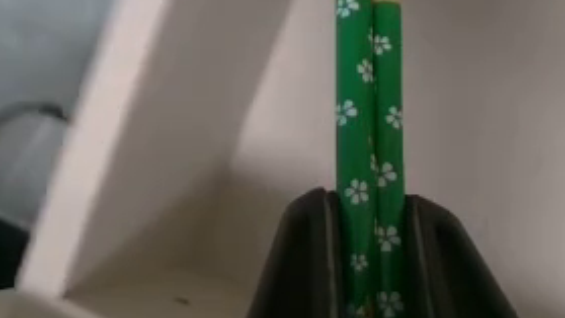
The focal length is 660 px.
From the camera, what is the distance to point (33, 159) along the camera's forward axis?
1.804ft

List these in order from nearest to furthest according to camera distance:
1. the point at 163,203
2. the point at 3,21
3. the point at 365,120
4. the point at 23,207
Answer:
1. the point at 365,120
2. the point at 163,203
3. the point at 23,207
4. the point at 3,21

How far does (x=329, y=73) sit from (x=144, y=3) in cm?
13.8

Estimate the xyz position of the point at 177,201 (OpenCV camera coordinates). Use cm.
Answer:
(-4.6, 1.9, 29.8)

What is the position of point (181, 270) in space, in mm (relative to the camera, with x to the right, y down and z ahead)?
(-50, 56, 330)

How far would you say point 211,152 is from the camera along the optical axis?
31.4cm

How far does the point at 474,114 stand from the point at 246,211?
0.126 metres

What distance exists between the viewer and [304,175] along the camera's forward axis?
34.4cm

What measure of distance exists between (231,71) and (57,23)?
55.8cm

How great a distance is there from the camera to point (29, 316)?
228 mm

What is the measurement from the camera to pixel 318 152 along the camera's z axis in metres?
0.341

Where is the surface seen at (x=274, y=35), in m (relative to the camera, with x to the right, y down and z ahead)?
(-0.003, -0.060, 0.336)

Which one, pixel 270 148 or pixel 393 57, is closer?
pixel 393 57

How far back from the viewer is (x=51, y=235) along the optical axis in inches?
8.83

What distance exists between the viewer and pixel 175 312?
0.887ft

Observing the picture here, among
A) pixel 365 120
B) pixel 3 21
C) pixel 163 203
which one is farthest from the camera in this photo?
pixel 3 21

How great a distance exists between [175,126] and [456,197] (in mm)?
140

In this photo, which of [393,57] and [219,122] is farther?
[219,122]

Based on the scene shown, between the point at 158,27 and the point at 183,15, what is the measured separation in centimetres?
1.5

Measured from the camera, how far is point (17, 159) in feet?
1.819

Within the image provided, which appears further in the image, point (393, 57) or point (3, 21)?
point (3, 21)

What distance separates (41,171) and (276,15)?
30.7 cm

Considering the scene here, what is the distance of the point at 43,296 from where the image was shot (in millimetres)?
225
